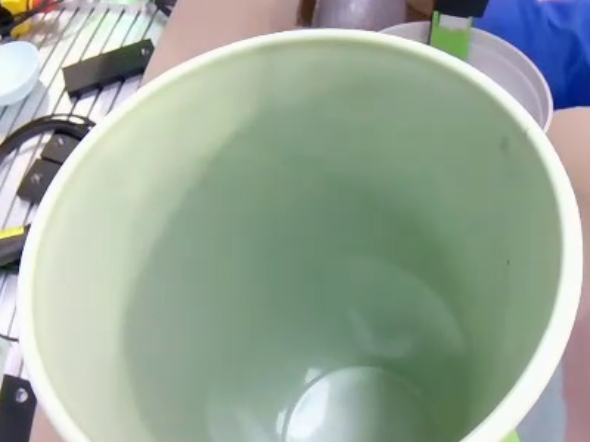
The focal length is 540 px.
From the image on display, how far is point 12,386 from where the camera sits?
54.0cm

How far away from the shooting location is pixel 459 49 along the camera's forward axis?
0.901 ft

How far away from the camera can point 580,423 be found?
0.425m

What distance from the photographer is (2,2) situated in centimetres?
74.3

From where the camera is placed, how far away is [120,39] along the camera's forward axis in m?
0.809

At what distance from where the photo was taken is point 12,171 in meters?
0.684

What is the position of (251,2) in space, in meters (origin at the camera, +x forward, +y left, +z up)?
(0.661, 0.060, 0.287)

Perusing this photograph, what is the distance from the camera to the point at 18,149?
0.700 metres

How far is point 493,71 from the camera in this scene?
0.291m

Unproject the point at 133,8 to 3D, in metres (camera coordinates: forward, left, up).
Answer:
(0.844, 0.280, 0.366)

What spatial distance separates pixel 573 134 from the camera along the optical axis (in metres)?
0.592

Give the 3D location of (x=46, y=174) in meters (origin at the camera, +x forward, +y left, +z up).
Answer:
(0.664, 0.333, 0.064)
